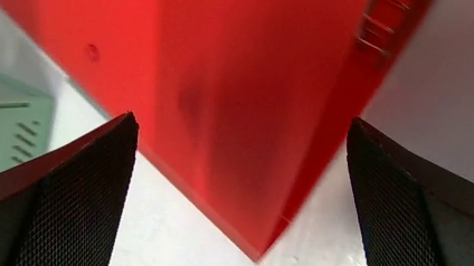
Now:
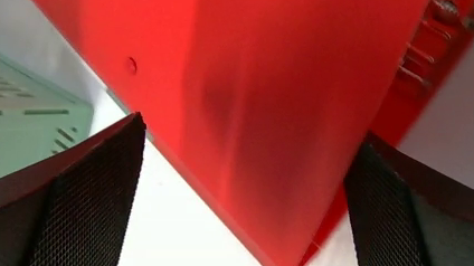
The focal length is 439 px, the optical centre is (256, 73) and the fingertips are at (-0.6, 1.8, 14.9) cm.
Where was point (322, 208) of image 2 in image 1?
[290, 180]
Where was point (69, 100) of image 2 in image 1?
[30, 93]
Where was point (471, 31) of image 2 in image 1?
[426, 0]
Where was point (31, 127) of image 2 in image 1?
out of view
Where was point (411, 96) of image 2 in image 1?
[372, 66]
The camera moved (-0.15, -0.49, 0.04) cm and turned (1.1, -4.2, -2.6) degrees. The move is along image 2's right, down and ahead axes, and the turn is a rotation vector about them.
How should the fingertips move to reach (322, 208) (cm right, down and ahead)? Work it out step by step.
Same point in image 1: (290, 180)
Lens distortion: small
Corrected for the turn = (290, 180) rotated by (-1.1, 4.2, 2.6) degrees = (318, 192)
Shift in y = 192 - 208 = -16 px
Pixels from centre = 192 - 73 = 119 px
Depth = (focal length * move down - pixels from centre * move ahead) / shift = (439 * (-0.49) - 119 * 0.04) / (-16) = (-215.11 - 4.76) / (-16) = -219.87 / (-16) = 13.7 cm
Right of the camera = (x - centre x) * depth / focal length = (322 - 256) * 13.7 / 439 = 2.1 cm
Down from the camera = (y - centre y) * depth / focal length = (208 - 73) * 13.7 / 439 = 4.2 cm
Offset = (right, down, depth) - fingertips = (2.1, 4.2, 13.7) - (-0.6, 1.8, 14.9) = (2.7, 2.4, -1.2) cm
If I closed now, would that point be between the fingertips? maybe
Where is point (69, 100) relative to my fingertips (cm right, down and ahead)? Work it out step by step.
Same point in image 1: (30, 93)
Lens distortion: small
Corrected for the turn = (30, 93) rotated by (-1.1, 4.2, 2.6) degrees = (68, 91)
Shift in y = 91 - 100 = -9 px, too small to triangulate
Estimated depth ≈ 25.3 cm
Right of the camera = (x - centre x) * depth / focal length = (69 - 256) * 25.3 / 439 = -10.8 cm
Down from the camera = (y - centre y) * depth / focal length = (100 - 73) * 25.3 / 439 = 1.6 cm
Offset = (right, down, depth) - fingertips = (-10.8, 1.6, 25.3) - (-0.6, 1.8, 14.9) = (-10.2, -0.2, 10.4) cm
If I closed now, would that point be between the fingertips? no
